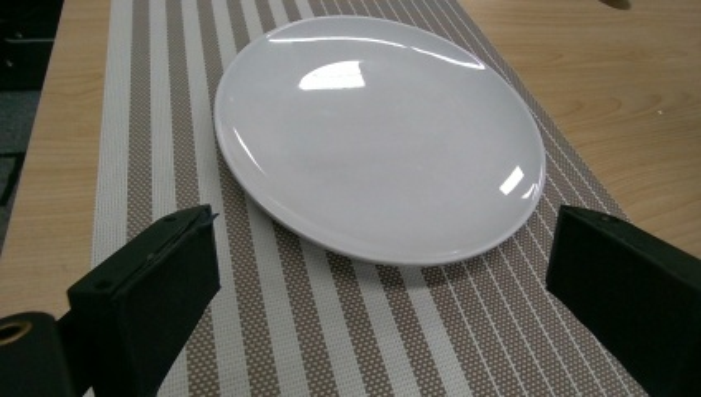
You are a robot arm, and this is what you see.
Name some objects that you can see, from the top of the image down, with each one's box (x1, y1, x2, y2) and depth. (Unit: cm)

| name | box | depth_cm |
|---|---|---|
| striped placemat | [93, 0, 643, 395] | 16.1 |
| white oval plate | [215, 17, 546, 265] | 22.8 |

